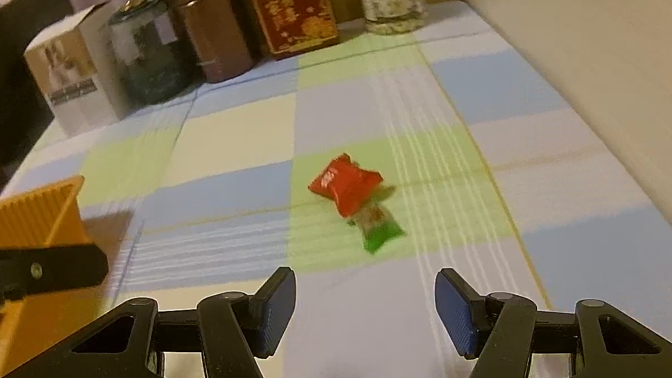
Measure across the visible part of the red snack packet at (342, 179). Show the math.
Real size ≈ 4.5 cm
Endpoints: (326, 167), (367, 200)
Apparent size = √((367 − 326)² + (200 − 167)²) = 53 px
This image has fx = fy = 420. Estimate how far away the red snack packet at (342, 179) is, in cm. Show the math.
Depth = focal length × real size ÷ apparent size = 420 × 4.5 ÷ 53 = 35.7 cm
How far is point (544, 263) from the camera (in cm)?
26.8
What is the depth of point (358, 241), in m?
0.32
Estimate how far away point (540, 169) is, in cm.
33.8
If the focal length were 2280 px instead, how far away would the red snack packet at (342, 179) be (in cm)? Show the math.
Depth = focal length × real size ÷ apparent size = 2280 × 4.5 ÷ 53 = 193.6 cm
